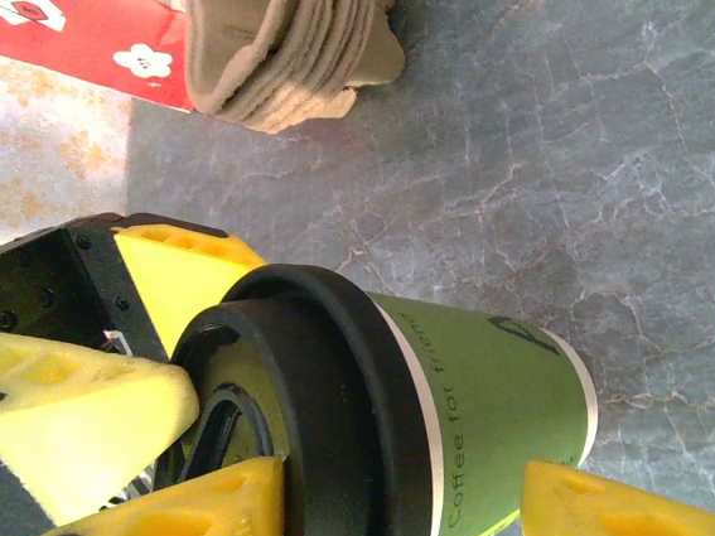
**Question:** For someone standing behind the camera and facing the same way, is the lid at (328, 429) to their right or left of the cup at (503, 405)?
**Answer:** Left.

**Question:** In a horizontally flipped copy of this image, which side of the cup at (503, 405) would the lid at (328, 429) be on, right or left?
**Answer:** Right.

